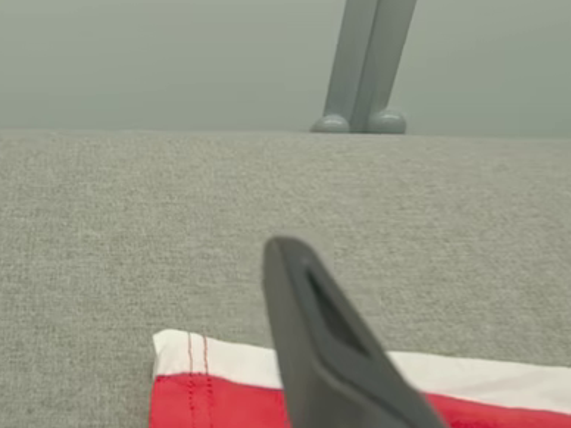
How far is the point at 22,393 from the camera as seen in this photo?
0.209 m

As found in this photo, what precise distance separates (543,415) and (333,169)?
0.596ft

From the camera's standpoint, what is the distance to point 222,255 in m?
0.287

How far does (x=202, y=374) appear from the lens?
0.701 feet

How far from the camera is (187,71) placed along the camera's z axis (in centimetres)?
66.3

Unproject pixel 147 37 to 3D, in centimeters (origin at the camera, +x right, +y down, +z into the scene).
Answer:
(-12.1, -15.9, 63.5)

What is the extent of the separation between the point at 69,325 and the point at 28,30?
43.9 centimetres

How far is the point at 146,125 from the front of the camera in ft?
2.227

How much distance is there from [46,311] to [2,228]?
5.7 centimetres

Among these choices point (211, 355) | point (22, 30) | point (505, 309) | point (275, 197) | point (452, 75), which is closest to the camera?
point (211, 355)

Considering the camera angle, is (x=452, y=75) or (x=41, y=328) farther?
(x=452, y=75)

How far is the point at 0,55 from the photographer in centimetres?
60.2

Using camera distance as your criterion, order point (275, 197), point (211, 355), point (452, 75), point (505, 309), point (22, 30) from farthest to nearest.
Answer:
point (452, 75)
point (22, 30)
point (275, 197)
point (505, 309)
point (211, 355)

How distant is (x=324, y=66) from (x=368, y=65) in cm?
4.3

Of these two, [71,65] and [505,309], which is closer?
[505,309]

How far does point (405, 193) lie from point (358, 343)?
270mm

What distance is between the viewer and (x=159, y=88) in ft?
2.182

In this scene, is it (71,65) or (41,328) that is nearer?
(41,328)

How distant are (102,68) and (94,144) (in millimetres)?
303

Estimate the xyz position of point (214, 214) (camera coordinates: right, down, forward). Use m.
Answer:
(-0.031, 0.000, 0.313)

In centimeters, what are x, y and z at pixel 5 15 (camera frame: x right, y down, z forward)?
(-23.8, -17.4, 58.6)

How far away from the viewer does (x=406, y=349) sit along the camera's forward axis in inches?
10.21

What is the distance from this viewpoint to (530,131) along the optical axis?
80.6 cm
